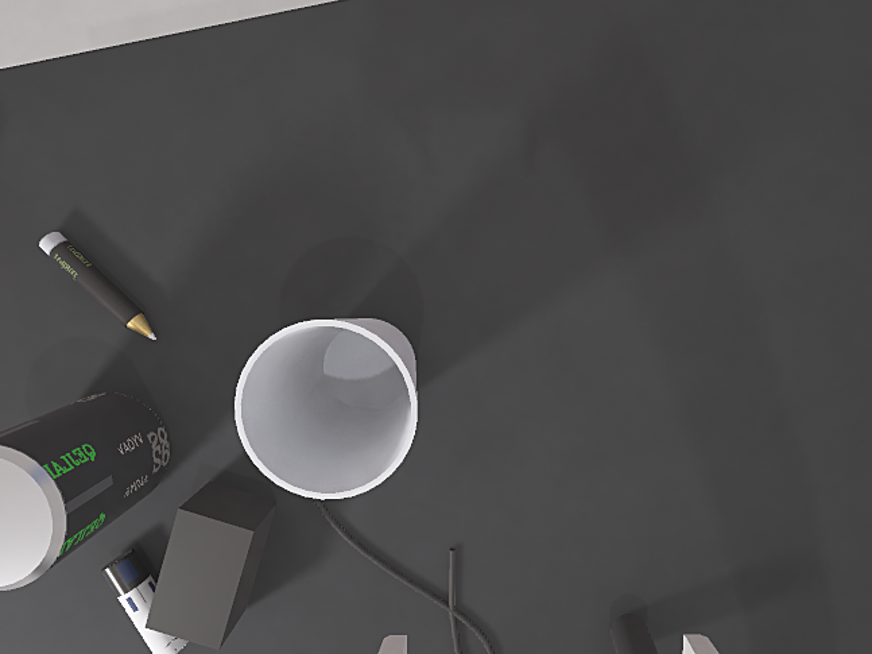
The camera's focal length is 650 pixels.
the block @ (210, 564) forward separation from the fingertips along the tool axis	26 cm
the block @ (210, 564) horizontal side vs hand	left
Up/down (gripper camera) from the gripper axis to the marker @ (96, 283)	up
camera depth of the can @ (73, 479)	33 cm
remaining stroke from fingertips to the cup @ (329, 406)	28 cm
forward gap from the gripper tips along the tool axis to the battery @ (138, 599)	29 cm
